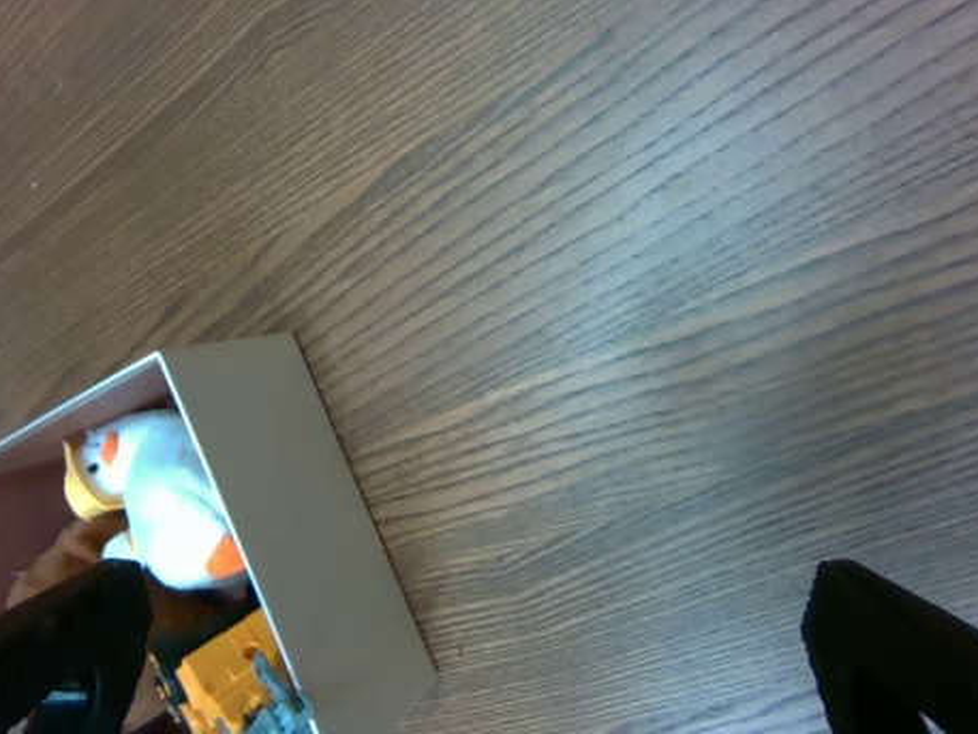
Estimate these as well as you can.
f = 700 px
The white plush bird sits 332 millimeters from the camera.
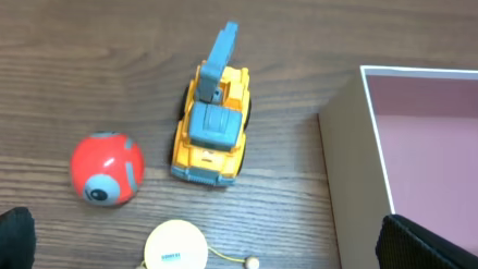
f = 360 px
The yellow toy truck sits 271 millimeters from the camera.
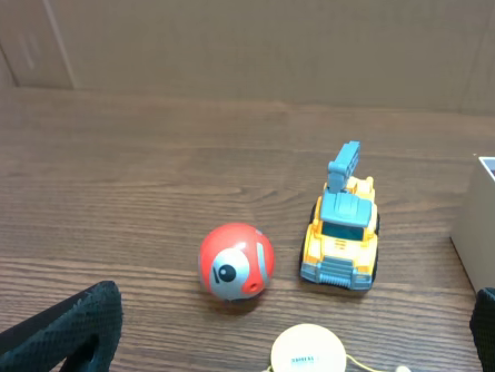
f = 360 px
The vehicle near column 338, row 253 sits 275 millimeters from the camera.
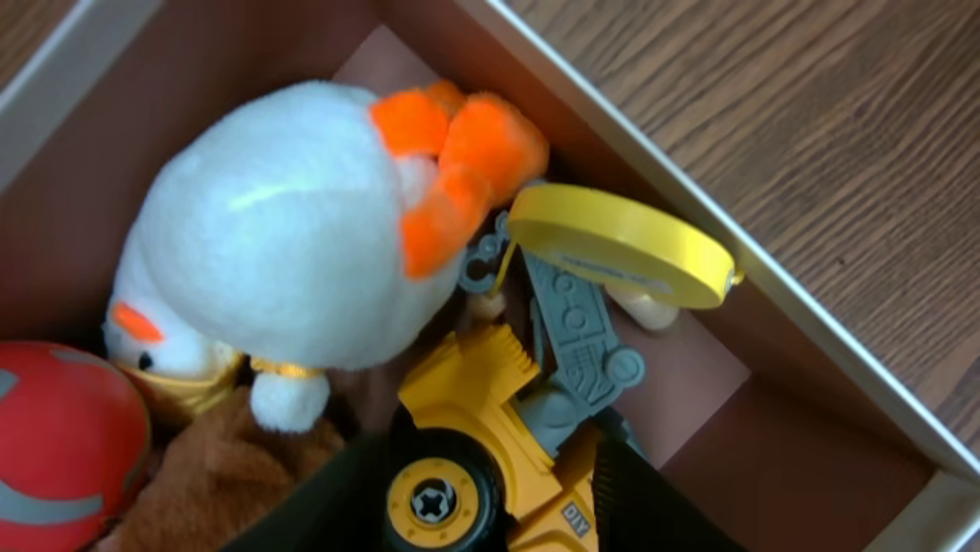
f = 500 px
The white duck plush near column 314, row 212 sits 111 millimeters from the camera.
